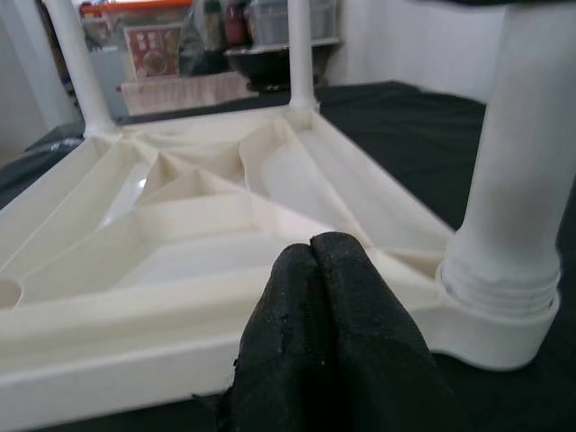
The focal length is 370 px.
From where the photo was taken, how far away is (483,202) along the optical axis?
0.553 ft

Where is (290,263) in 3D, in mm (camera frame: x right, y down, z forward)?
(-1, 11, 81)

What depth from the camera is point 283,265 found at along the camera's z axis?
82 millimetres

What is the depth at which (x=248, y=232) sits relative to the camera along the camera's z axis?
313mm

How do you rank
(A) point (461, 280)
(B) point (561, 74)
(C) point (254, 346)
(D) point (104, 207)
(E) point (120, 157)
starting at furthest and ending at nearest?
(E) point (120, 157)
(D) point (104, 207)
(A) point (461, 280)
(B) point (561, 74)
(C) point (254, 346)

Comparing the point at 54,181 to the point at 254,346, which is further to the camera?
the point at 54,181

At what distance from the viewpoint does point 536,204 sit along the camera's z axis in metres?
0.158

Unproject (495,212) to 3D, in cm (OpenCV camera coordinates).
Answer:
(9.0, 0.0, 16.4)

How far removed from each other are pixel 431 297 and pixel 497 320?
0.031 metres

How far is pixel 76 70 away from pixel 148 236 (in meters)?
0.335

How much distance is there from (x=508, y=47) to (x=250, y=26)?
1245mm

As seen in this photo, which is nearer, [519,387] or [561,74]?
[561,74]

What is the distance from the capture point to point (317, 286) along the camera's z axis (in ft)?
0.241

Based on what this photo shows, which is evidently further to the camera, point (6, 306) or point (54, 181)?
point (54, 181)

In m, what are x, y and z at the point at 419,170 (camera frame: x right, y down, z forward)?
(0.151, -0.050, 0.441)

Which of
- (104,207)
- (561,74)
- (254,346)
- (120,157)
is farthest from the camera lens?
(120,157)

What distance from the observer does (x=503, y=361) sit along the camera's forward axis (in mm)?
186

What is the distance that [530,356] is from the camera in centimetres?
19.2

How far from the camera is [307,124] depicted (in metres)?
0.581

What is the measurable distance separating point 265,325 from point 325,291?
0.015 meters

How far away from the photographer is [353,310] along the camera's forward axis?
0.214 feet

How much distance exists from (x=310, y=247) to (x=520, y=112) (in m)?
0.113

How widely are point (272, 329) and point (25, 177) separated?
59.3 cm
